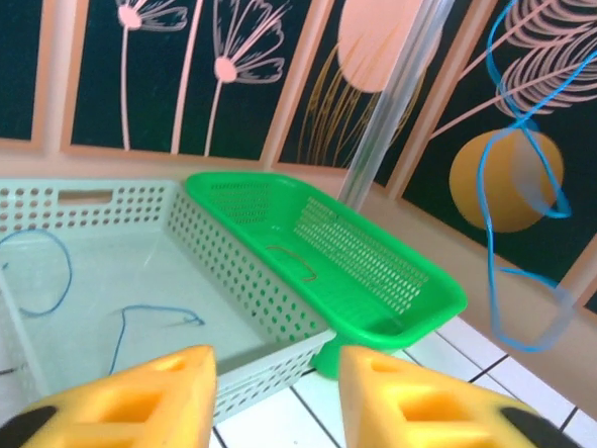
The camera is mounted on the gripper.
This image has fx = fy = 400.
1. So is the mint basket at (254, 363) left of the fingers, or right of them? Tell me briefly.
Left, judging by the image.
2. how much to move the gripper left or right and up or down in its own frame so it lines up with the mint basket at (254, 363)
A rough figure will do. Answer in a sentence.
Go 2 centimeters left and 17 centimeters down.
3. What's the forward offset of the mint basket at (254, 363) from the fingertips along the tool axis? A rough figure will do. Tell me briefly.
Around 16 centimeters forward.
